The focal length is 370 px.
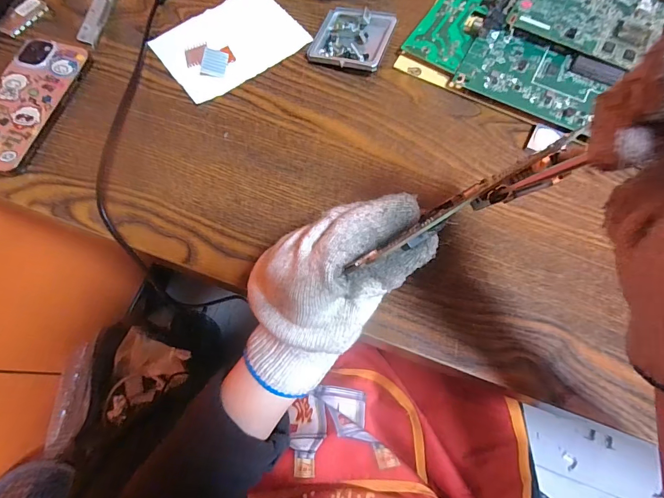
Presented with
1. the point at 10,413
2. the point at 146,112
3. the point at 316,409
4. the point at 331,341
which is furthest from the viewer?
the point at 10,413

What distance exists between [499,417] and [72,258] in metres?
0.832

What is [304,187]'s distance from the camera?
12.40 inches

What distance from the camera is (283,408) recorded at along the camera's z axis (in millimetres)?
258

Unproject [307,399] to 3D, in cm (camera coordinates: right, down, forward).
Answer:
(-2.8, 16.8, 41.8)

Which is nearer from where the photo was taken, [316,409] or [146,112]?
[146,112]

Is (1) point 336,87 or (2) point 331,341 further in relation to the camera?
(1) point 336,87

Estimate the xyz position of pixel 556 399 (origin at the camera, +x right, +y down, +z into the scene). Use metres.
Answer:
(0.155, 0.104, 0.270)

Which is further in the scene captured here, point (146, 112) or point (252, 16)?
point (252, 16)

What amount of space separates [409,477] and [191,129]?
384 millimetres

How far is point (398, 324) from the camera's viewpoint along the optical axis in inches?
11.13

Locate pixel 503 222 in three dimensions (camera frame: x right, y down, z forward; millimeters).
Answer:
(138, -22, 309)

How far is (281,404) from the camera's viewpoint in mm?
255

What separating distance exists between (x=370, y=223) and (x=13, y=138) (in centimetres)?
31.9

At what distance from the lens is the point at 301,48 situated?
355mm

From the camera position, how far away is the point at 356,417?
16.71 inches

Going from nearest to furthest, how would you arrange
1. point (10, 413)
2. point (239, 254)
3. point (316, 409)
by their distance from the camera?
point (239, 254) → point (316, 409) → point (10, 413)

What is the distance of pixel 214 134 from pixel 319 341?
0.716 feet

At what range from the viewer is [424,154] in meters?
0.328

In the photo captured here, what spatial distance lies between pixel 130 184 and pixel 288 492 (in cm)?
32.6

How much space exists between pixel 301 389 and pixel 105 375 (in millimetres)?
680

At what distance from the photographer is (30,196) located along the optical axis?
295 mm

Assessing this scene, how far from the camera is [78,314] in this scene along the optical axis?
84.1 centimetres
